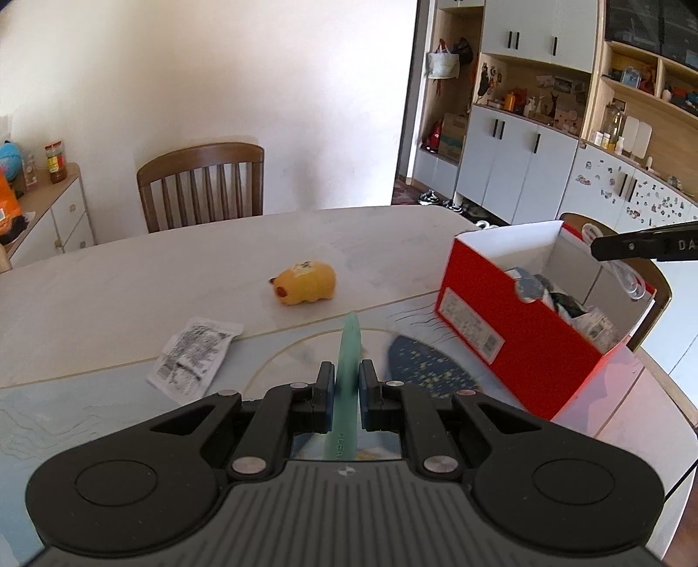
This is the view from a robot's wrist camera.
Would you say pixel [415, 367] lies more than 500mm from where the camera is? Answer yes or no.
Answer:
no
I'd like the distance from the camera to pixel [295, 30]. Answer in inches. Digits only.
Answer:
33.6
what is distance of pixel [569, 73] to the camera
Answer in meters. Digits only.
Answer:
1.424
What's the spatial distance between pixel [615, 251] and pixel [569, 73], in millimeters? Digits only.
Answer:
2284
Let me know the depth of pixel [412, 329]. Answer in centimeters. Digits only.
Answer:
37.7
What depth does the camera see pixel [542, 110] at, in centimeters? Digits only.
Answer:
184.5
